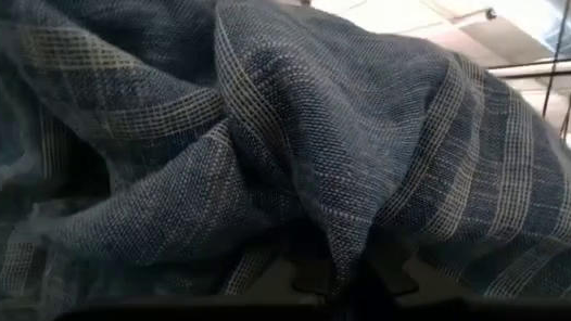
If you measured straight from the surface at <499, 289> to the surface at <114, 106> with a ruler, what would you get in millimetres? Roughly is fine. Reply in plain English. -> They're about 127 millimetres apart.
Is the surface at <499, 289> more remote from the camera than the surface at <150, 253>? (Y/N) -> Y
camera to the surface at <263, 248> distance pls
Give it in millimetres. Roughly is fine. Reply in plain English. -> 96 millimetres or so.
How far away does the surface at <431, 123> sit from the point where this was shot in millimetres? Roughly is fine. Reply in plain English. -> The surface at <431, 123> sits about 94 millimetres away.
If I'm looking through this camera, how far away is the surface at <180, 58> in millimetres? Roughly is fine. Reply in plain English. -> I'd say 106 millimetres.
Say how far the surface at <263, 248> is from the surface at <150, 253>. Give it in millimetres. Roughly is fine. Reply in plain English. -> My estimate is 29 millimetres.
